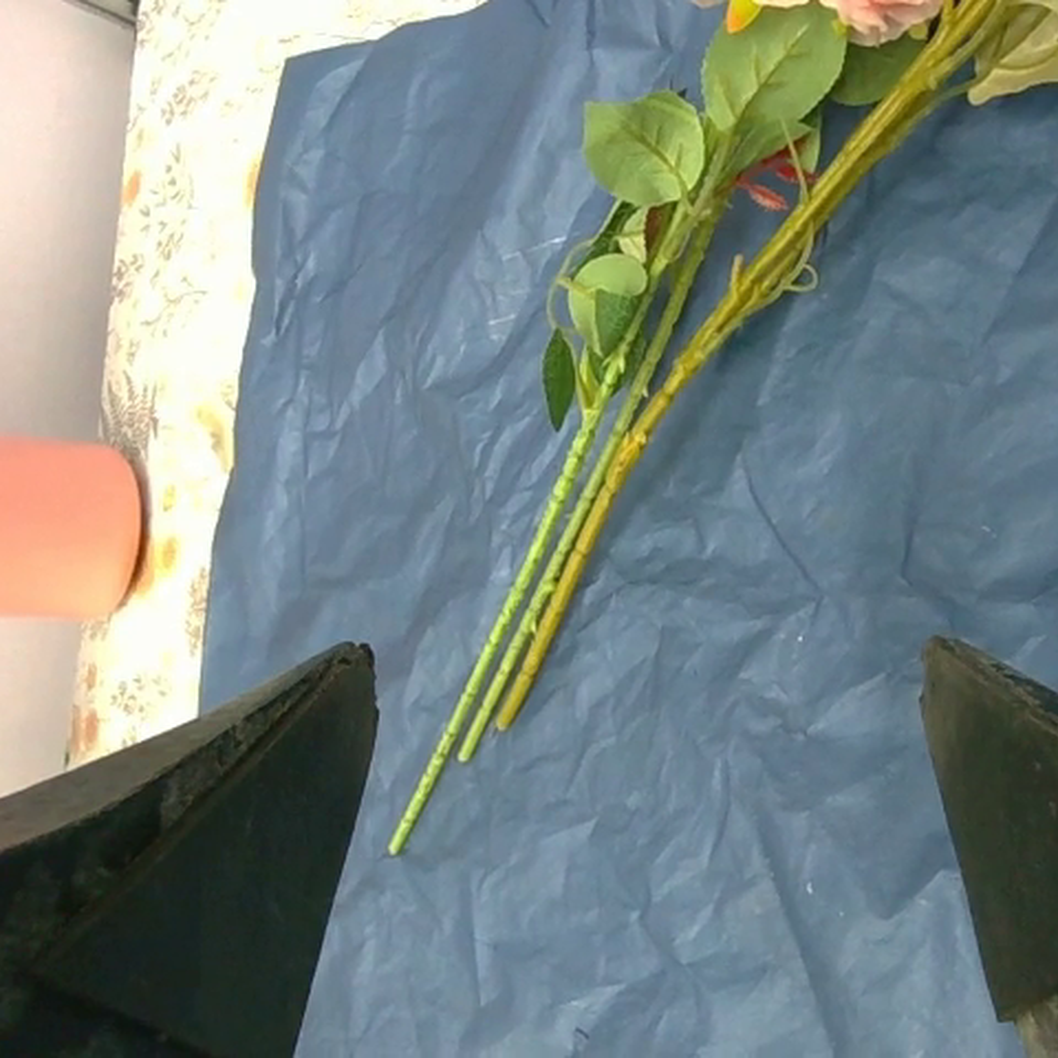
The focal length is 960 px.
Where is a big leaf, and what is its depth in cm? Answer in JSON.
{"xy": [646, 131], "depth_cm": 25.7}
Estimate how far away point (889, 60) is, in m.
0.251
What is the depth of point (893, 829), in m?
0.255
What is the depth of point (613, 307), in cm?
28.8
